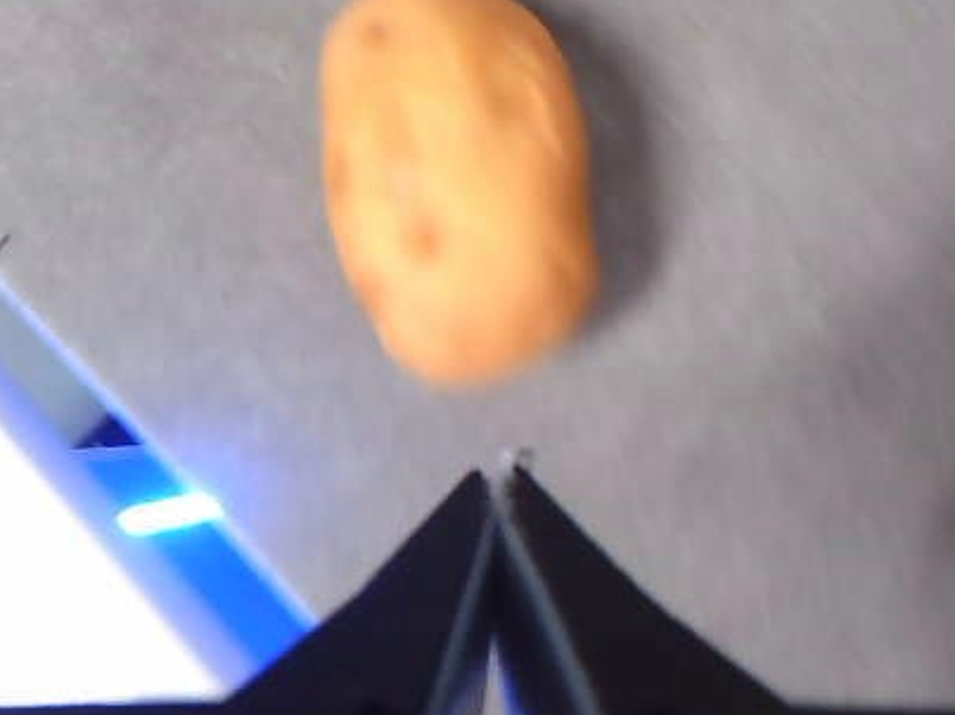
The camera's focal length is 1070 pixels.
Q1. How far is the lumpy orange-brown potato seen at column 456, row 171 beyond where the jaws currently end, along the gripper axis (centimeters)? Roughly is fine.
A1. 10 centimeters

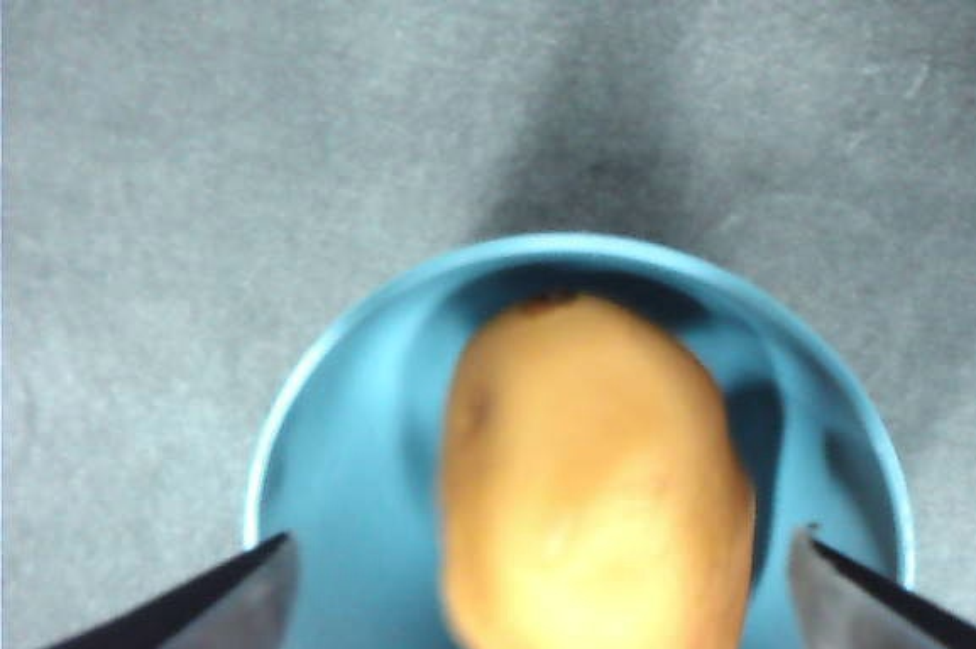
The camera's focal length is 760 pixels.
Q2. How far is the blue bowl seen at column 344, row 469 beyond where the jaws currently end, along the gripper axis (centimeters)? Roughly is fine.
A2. 3 centimeters

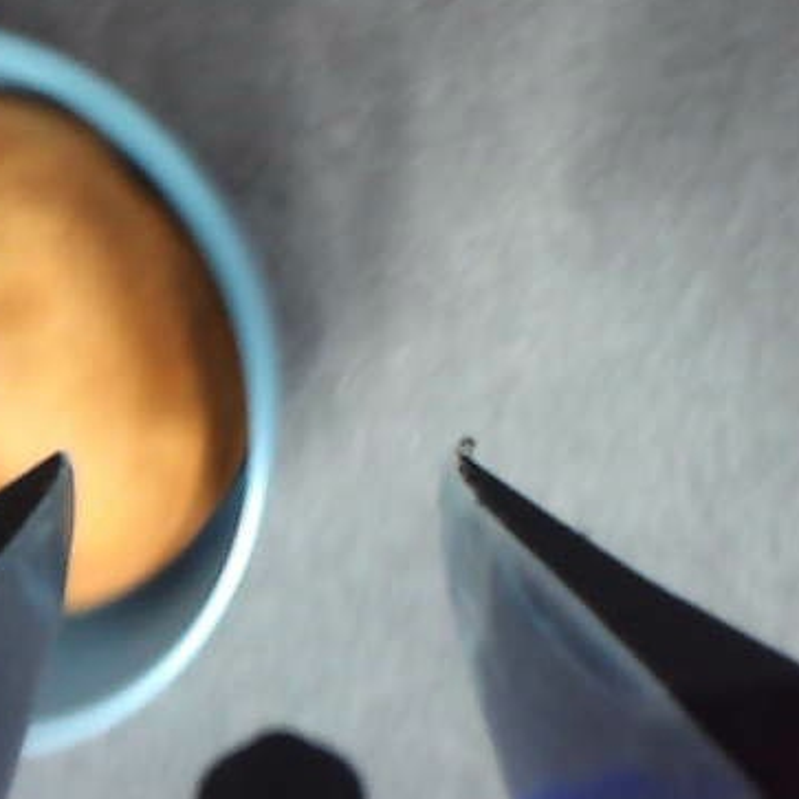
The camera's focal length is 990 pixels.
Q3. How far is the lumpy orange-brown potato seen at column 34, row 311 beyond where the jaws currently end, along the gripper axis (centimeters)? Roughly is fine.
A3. 3 centimeters

